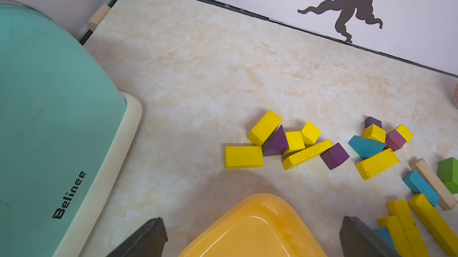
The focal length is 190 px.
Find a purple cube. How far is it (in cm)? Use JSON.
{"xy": [334, 155], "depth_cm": 33.2}
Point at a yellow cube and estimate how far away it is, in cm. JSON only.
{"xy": [244, 157], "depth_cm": 30.5}
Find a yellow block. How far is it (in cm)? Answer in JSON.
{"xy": [304, 155], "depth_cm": 31.6}
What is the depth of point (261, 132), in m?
0.32
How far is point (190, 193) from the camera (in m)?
0.28
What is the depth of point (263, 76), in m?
0.42
